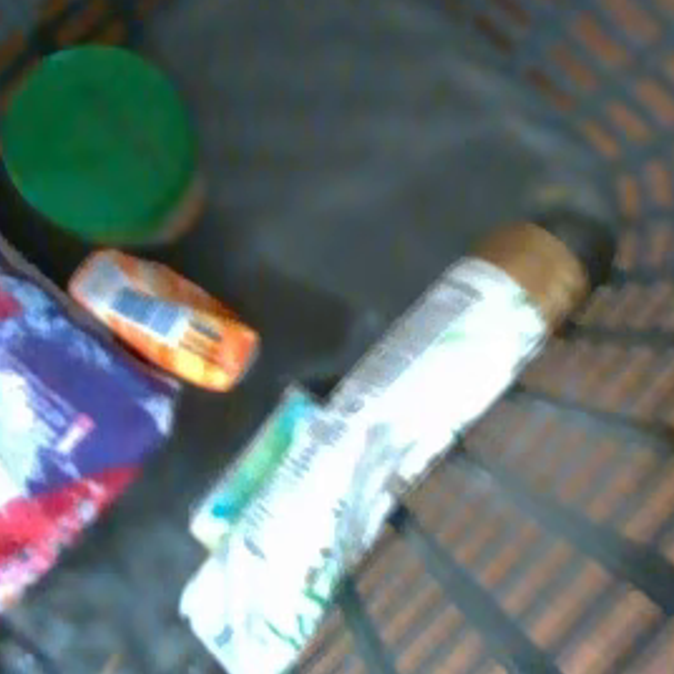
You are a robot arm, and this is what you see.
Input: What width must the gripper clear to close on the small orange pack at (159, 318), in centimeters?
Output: 3.5 cm
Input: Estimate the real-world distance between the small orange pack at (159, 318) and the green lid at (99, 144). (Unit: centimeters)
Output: 6.8 cm
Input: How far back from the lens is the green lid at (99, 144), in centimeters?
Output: 29.4 cm
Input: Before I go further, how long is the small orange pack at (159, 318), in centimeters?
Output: 7.6 cm
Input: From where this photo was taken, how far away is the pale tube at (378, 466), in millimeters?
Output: 319 mm
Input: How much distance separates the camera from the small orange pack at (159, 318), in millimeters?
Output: 313 mm
